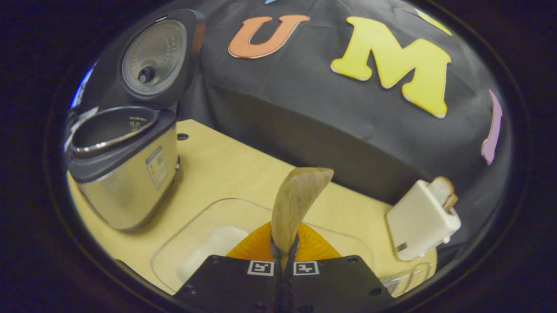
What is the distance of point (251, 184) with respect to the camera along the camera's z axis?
1.132 feet

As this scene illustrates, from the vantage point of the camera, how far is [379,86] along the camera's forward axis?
0.315 meters

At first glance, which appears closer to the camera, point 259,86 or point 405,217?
point 405,217

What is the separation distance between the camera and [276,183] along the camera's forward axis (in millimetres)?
370

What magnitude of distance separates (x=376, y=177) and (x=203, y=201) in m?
0.468

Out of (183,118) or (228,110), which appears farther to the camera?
(183,118)

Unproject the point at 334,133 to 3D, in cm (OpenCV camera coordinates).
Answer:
(16.1, -7.9, 42.3)

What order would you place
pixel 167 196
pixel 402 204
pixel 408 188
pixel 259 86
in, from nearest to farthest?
pixel 167 196, pixel 402 204, pixel 408 188, pixel 259 86

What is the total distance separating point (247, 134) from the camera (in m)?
0.595

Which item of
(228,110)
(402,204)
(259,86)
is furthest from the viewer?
(228,110)

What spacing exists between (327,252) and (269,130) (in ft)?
1.622

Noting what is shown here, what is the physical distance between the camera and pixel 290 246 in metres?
0.091

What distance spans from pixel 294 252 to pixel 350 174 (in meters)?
0.421

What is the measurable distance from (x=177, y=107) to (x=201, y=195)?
2.869 ft

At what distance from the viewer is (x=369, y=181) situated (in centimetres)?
41.7

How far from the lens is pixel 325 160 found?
18.58 inches

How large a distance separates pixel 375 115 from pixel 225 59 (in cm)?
66.2

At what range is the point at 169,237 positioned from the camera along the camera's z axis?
165 millimetres

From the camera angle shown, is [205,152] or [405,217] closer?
[405,217]

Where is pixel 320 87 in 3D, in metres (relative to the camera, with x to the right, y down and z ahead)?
(0.121, -0.236, 0.404)

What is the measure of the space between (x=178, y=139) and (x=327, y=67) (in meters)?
0.539

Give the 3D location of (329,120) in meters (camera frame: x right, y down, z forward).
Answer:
(0.146, -0.120, 0.418)

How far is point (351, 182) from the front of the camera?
44.9 centimetres
